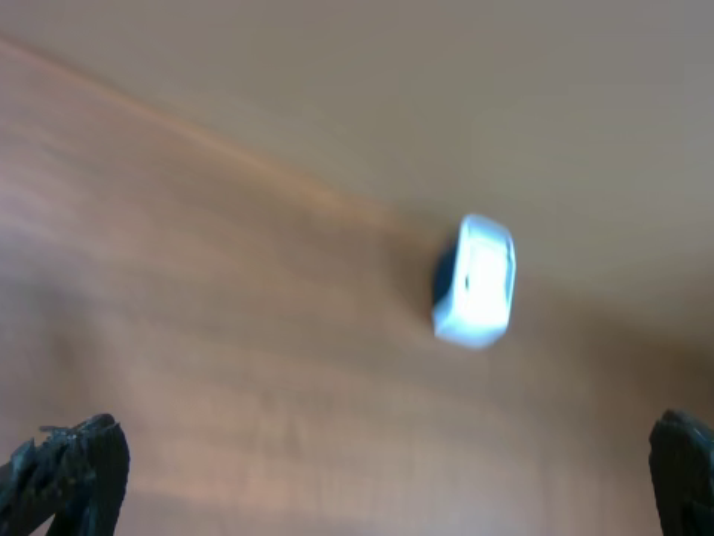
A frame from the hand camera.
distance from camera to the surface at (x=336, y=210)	24 in.
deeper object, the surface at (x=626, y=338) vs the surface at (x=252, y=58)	The surface at (x=626, y=338).
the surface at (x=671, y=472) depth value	3 in.
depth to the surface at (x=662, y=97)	18 in.
